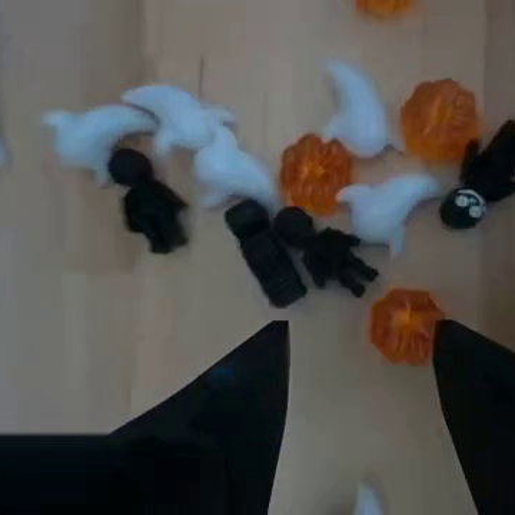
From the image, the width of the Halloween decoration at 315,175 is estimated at 2.1 cm.
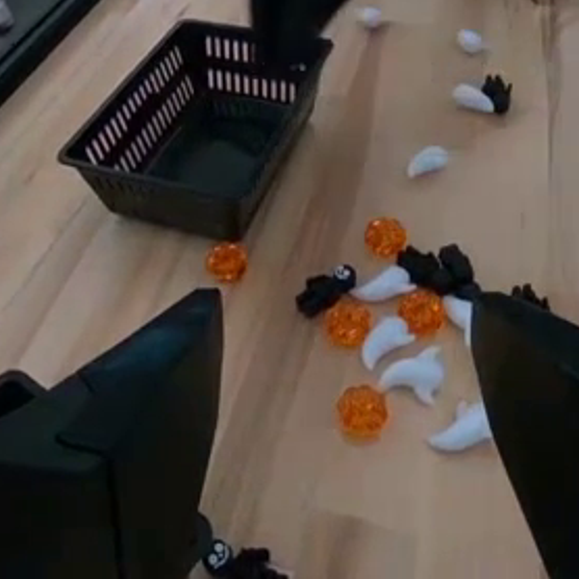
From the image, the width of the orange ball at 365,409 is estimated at 2.4 cm.
